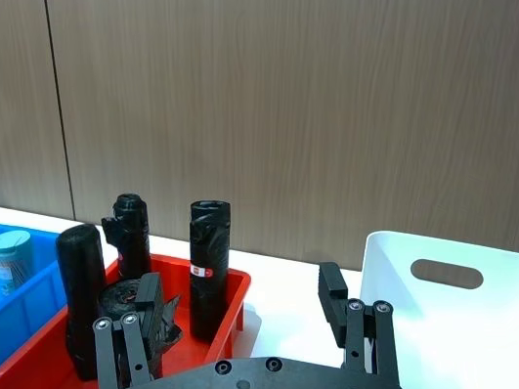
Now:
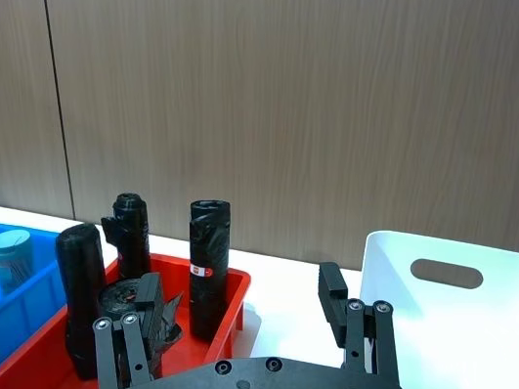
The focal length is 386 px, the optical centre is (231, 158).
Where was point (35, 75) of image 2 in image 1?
[35, 75]
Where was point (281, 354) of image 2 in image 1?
[282, 354]
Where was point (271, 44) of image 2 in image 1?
[271, 44]
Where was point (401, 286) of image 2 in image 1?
[401, 287]
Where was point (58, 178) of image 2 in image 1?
[58, 178]
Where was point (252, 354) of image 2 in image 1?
[252, 354]
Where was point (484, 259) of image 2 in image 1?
[484, 259]
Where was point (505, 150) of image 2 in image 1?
[505, 150]
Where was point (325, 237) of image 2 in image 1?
[326, 237]
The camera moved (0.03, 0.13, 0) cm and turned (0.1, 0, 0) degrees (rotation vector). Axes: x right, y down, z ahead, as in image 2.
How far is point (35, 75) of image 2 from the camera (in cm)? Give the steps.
Match in image 1: (35, 75)
Lens distortion: small
Without the rotation = (35, 75) rotated by (-0.1, 0, 0) degrees = (35, 76)
Disparity in y = 76 − 75 = 1 px, too small to triangulate
Depth by eye ≈ 67.2 cm
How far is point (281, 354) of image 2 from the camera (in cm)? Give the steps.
Match in image 1: (282, 354)
Lens distortion: small
Without the rotation = (282, 354) rotated by (-0.1, 0, 0) degrees = (282, 355)
Disparity in x = 282 − 281 = 1 px, too small to triangulate
Depth by eye ≈ 44.1 cm
